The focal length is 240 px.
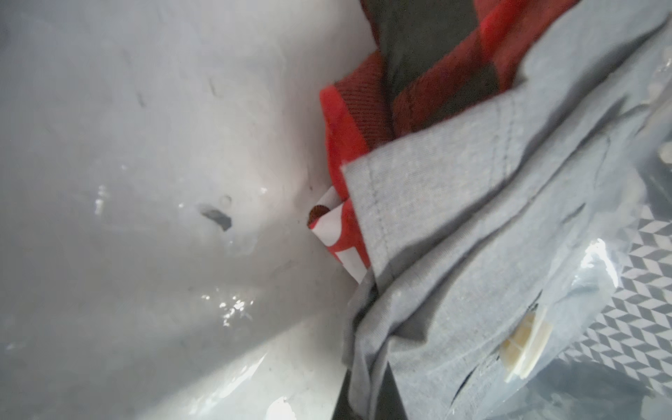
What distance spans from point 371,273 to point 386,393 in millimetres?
32

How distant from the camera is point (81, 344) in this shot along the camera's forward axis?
0.062 m

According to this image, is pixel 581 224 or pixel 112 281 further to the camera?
pixel 581 224

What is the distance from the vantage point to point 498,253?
0.277 feet

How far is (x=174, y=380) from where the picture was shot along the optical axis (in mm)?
83

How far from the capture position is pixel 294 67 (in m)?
0.074

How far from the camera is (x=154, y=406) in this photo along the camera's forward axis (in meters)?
0.080

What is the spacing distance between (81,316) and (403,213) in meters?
0.089

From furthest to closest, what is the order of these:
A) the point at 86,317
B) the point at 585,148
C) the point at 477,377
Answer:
the point at 477,377 > the point at 585,148 > the point at 86,317

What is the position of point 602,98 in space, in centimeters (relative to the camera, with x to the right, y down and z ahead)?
(8.1, -3.4, 7.3)

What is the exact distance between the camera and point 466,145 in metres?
0.062

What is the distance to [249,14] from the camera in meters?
0.064

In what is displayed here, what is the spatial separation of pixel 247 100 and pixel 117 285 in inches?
2.35

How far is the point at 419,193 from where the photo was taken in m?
0.066

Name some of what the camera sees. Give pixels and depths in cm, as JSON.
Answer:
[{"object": "grey shirt", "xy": [472, 218], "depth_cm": 7.4}]

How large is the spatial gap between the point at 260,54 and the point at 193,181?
4.0cm

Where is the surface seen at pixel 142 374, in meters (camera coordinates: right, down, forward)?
(-0.064, 0.048, 0.075)

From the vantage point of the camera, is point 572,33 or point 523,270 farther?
point 523,270
